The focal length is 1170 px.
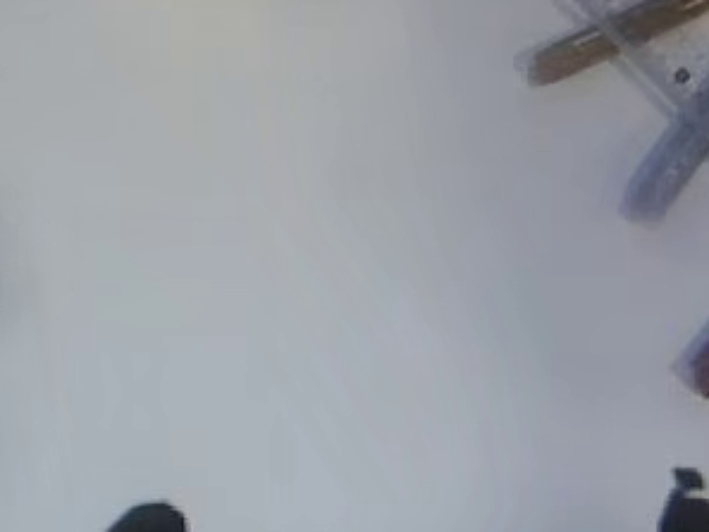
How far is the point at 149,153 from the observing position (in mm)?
418

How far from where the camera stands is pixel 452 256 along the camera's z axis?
427 mm

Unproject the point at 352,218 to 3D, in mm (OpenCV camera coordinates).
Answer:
(-1, -17, 424)

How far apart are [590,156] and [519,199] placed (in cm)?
3.4

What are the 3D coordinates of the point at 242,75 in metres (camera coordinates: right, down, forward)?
(-0.041, -0.069, 0.428)

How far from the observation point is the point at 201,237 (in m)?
0.415

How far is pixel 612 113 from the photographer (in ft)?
1.464

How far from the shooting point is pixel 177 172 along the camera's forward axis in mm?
418

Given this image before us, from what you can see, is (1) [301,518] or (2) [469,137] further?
(2) [469,137]

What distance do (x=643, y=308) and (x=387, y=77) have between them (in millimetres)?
128

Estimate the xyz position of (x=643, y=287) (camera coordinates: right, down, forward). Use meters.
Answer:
(0.108, 0.008, 0.435)

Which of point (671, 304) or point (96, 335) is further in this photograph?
point (671, 304)

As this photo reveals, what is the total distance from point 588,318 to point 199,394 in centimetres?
14.4

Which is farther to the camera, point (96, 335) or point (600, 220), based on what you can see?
point (600, 220)

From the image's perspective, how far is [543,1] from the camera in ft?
1.476

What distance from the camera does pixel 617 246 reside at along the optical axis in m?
0.437

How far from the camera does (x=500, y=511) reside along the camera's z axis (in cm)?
41.3

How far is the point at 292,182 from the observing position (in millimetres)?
423

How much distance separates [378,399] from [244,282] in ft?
0.206

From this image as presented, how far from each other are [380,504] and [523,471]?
0.174ft

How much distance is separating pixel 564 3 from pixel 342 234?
5.01 inches
